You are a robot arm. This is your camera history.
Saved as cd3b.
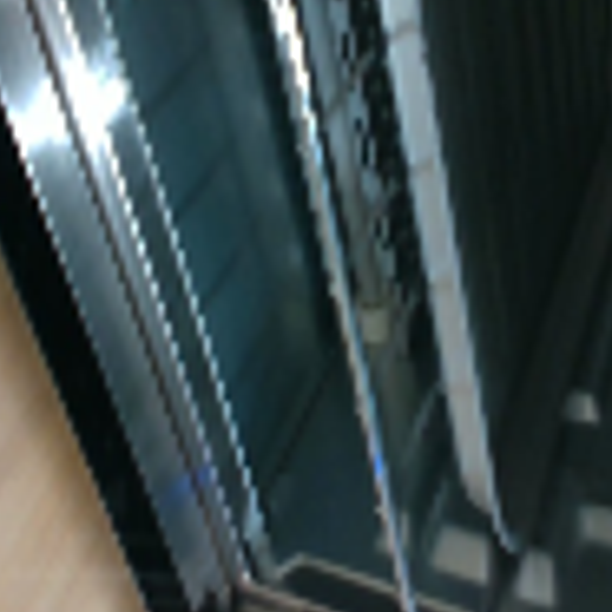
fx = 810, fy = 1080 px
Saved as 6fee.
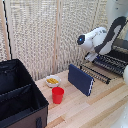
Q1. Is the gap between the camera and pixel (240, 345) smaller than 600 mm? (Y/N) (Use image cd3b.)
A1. Y.

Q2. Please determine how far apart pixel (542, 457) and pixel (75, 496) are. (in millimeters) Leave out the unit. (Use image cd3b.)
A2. 141

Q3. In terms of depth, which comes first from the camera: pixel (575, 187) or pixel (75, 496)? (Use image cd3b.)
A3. pixel (75, 496)

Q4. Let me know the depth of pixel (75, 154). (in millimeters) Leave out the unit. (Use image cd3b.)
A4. 215

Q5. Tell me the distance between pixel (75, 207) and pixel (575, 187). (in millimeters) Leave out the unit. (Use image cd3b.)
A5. 189

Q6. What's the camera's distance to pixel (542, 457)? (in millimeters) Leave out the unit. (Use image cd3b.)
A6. 253

